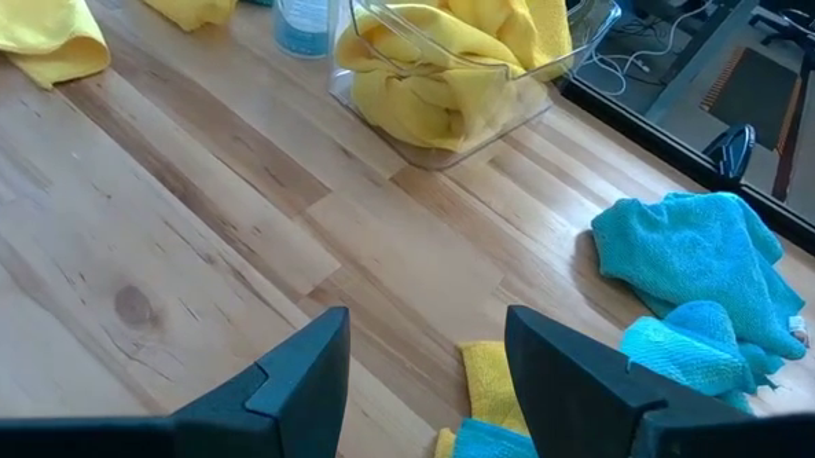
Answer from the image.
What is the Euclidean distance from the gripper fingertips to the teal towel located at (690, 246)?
Estimated at 329 millimeters.

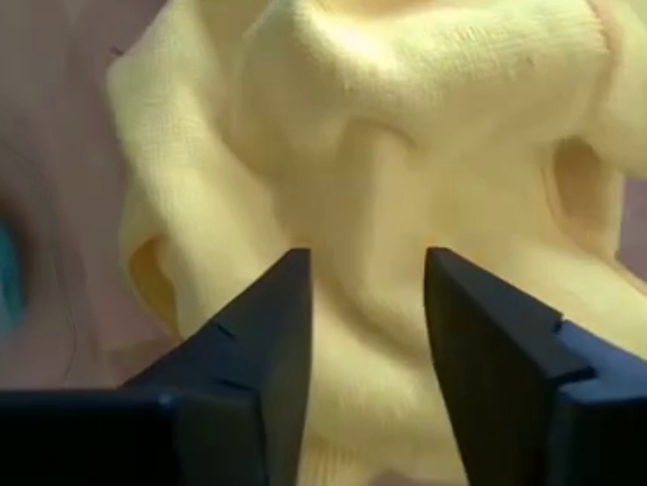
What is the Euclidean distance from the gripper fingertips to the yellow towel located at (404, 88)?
Estimated at 41 millimeters.

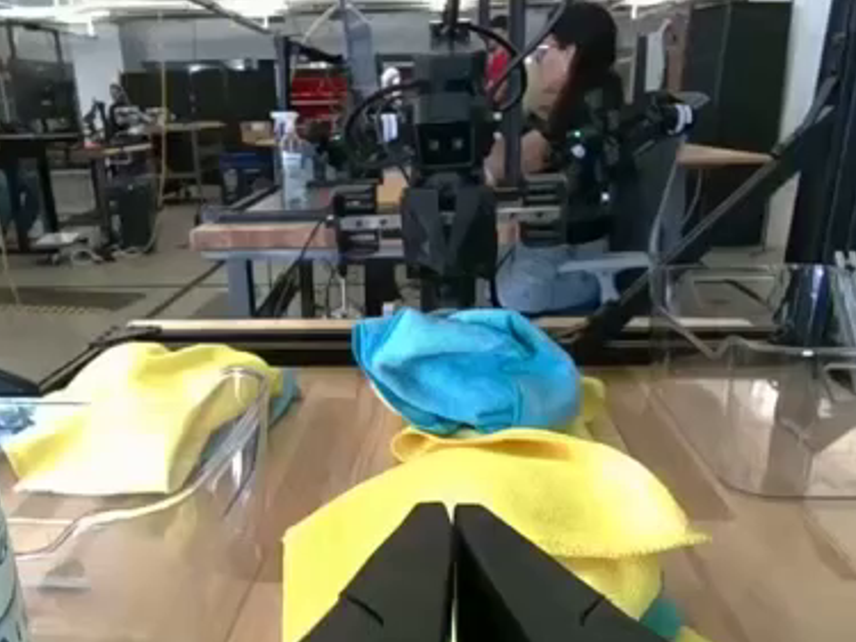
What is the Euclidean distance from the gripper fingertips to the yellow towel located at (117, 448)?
Estimated at 448 millimeters.

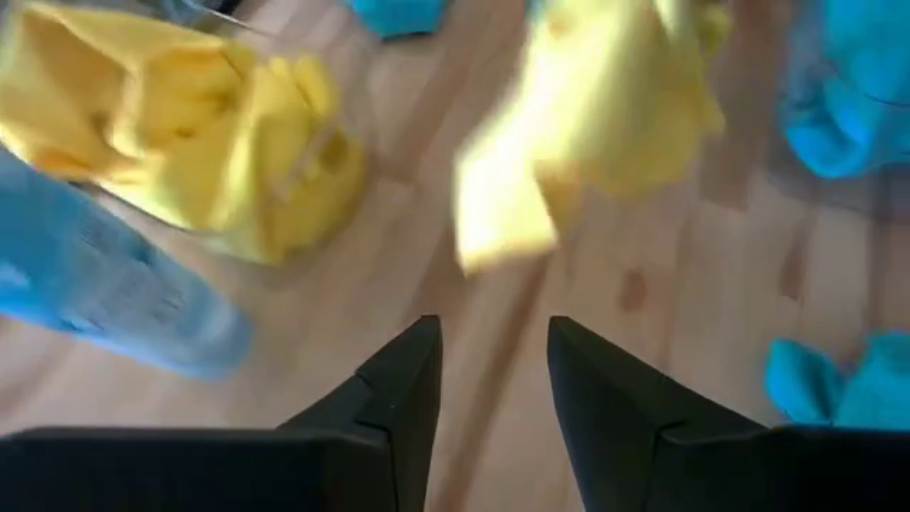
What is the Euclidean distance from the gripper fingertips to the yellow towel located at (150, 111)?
Estimated at 296 millimeters.

